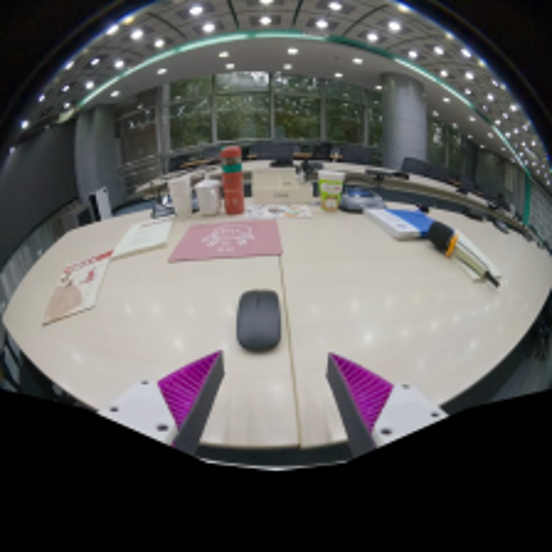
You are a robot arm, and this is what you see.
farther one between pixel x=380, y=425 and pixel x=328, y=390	pixel x=328, y=390
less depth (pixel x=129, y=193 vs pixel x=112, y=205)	pixel x=112, y=205
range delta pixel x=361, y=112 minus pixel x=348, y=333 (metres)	3.88
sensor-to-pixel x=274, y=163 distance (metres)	1.69
